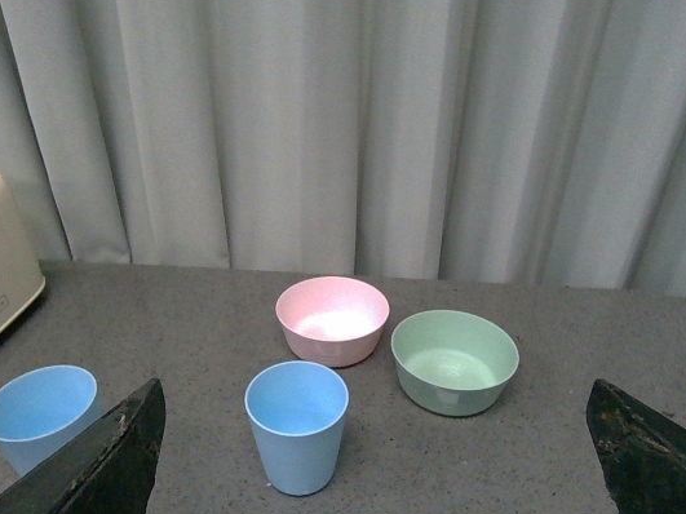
The picture puts pixel (345, 448) at a depth of 43.4 cm.
Pixel (310, 204) appears at a camera distance of 64.5 cm.
In this image, the depth of pixel (531, 447) is roughly 44.0 cm.
The distance from pixel (624, 75) to pixel (345, 448) is 50.3 cm.
The distance from the camera to pixel (624, 75) is 58.6 cm.
Between pixel (331, 234) and pixel (655, 372), the lens is nearest to pixel (655, 372).
Pixel (12, 340) has a depth from the camera of 55.6 cm.
The segment joining pixel (12, 340) and pixel (331, 234) has a length of 39.3 cm.
